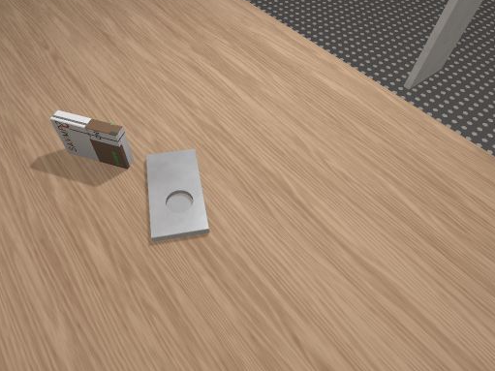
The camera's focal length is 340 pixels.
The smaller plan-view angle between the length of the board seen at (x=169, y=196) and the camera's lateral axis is 77°.
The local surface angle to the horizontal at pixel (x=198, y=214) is 0°.
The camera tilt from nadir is 36°.
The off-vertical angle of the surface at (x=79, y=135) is 0°.
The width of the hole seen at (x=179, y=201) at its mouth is 1.2in.
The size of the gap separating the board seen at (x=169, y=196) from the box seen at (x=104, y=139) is 0.6in.
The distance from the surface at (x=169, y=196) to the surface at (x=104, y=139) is 3.6in.
